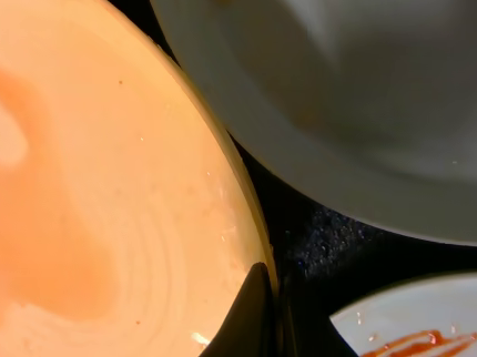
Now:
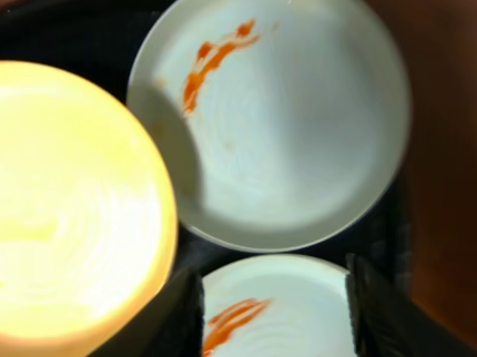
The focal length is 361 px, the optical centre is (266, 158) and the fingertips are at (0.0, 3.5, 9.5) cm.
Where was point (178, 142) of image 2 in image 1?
[262, 5]
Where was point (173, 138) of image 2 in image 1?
out of view
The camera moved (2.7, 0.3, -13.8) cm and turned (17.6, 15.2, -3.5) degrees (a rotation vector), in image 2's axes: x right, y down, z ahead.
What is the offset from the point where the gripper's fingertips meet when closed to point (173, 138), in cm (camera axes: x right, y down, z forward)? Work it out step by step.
In image 1: out of view, so can't triangulate
Depth by eye ≈ 24.8 cm
Right of the camera = (x − centre x) × depth / focal length = (173 − 266) × 24.8 / 361 = -6.4 cm
Down from the camera = (y − centre y) × depth / focal length = (138 − 158) × 24.8 / 361 = -1.4 cm
From the fingertips = (right, down, depth) − fingertips = (-6.4, -1.4, 24.8) − (0.0, 3.5, 9.5) = (-6.4, -4.9, 15.3) cm
Between the fingers? no
